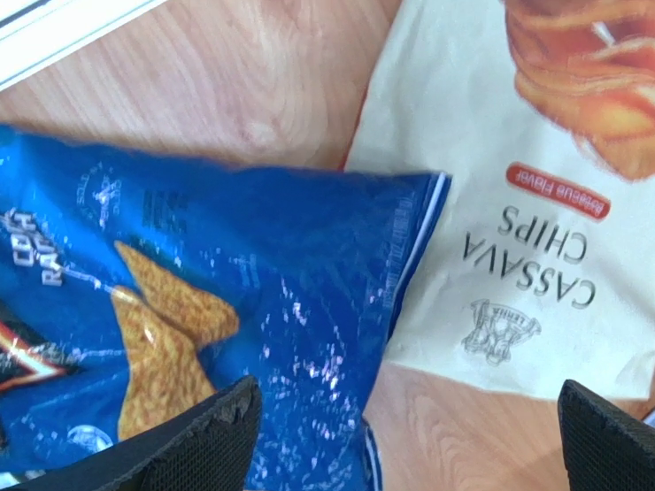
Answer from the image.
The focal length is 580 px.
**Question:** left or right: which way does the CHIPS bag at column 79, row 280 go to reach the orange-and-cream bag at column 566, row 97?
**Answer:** Right

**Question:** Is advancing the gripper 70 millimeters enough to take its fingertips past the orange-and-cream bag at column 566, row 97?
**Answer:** No

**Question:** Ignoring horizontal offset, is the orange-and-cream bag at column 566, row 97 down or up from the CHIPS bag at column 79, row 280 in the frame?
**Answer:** Up

